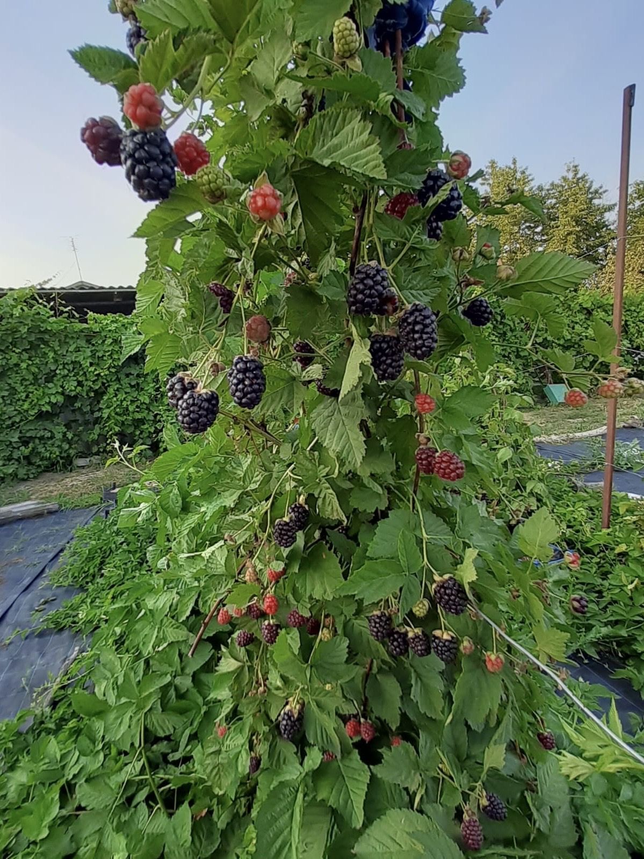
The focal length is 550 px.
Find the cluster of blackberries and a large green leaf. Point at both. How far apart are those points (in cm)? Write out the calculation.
Cluster of blackberries: at (192, 404), depth ≈ 31.1 cm
Large green leaf: at (548, 273), depth ≈ 35.0 cm
Gap in the image plane ≈ 23.3 cm
Depth gap = 35.0 − 31.1 = 3.9 cm
Distance = √(gap in the image plane² + depth gap²) = √(23.3² + 3.9²) = 23.6 cm
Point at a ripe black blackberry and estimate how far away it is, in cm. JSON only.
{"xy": [149, 163], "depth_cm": 25.8}
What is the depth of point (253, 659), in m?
0.479
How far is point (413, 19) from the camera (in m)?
0.336
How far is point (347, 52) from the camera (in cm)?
28.1
